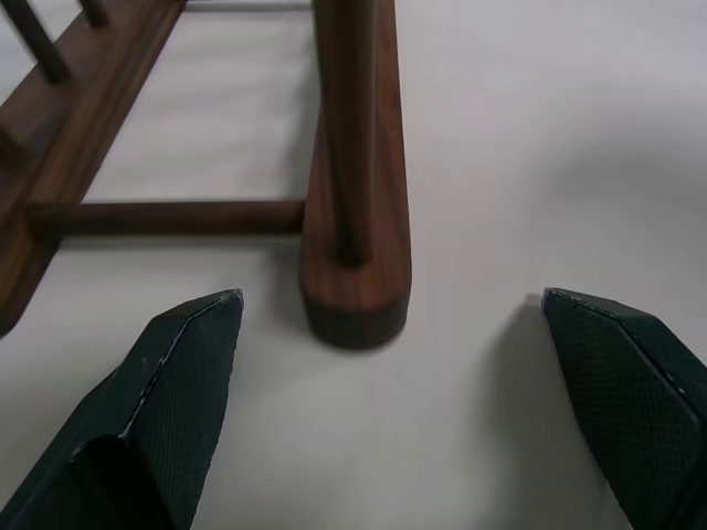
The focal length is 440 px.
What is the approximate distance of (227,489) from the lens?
81mm

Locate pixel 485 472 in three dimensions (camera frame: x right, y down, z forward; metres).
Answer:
(0.025, 0.039, 0.083)

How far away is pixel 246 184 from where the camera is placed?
12.6 cm

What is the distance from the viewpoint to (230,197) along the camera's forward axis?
12.2 cm

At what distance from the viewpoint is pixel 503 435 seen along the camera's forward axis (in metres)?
0.09

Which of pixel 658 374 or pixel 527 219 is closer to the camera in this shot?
pixel 658 374

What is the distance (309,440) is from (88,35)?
0.558ft

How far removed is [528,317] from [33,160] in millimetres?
139

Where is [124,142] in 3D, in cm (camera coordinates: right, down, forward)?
(-7.5, -4.1, 14.2)

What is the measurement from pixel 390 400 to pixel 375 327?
0.02m

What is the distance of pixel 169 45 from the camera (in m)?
0.18

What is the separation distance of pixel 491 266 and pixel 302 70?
106 mm

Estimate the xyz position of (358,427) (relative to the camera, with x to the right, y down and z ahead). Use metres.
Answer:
(0.001, 0.032, 0.089)

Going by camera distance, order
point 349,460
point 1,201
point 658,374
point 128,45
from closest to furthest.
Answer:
point 658,374
point 349,460
point 1,201
point 128,45

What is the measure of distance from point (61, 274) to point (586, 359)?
0.12 m

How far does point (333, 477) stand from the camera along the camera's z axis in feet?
0.27

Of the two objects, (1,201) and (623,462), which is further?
(1,201)

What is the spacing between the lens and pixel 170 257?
0.11m

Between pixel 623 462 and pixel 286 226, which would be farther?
pixel 286 226

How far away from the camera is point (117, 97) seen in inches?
5.83

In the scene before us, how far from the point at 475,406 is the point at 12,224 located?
119 millimetres

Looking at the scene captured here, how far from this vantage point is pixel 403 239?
0.311ft

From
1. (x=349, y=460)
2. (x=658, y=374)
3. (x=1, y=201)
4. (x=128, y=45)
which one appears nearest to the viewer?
(x=658, y=374)
